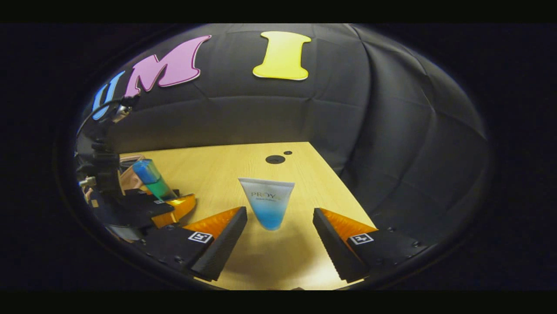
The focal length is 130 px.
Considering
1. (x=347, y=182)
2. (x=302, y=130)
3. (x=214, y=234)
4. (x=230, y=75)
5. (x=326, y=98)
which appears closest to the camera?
(x=214, y=234)

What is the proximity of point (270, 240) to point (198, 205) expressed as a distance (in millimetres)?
149

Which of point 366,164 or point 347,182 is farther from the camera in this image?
point 347,182

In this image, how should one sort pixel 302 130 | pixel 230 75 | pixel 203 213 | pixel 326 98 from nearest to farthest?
1. pixel 203 213
2. pixel 230 75
3. pixel 326 98
4. pixel 302 130

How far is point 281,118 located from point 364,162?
0.446 meters

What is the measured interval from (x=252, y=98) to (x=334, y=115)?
301mm

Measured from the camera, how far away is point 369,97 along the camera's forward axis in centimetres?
35.8

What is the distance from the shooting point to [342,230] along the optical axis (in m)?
0.088

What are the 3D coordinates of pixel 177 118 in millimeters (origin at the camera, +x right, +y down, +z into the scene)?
(-366, -200, 322)

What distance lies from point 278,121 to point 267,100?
94 millimetres

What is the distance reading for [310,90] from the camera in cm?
34.4

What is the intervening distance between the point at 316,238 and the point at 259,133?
404 millimetres

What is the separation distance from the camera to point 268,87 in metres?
0.324

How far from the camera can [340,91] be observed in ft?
1.141

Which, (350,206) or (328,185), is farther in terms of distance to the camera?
(328,185)

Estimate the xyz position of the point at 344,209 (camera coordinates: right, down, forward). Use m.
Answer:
(0.121, 0.087, 0.209)

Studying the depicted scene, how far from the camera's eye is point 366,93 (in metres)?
0.347

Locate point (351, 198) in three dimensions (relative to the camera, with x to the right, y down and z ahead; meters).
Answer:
(0.151, 0.072, 0.234)

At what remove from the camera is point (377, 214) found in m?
0.462

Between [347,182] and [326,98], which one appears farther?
[347,182]

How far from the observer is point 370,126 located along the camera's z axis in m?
0.442

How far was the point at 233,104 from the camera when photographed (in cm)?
34.8

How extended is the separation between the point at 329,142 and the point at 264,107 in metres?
0.309
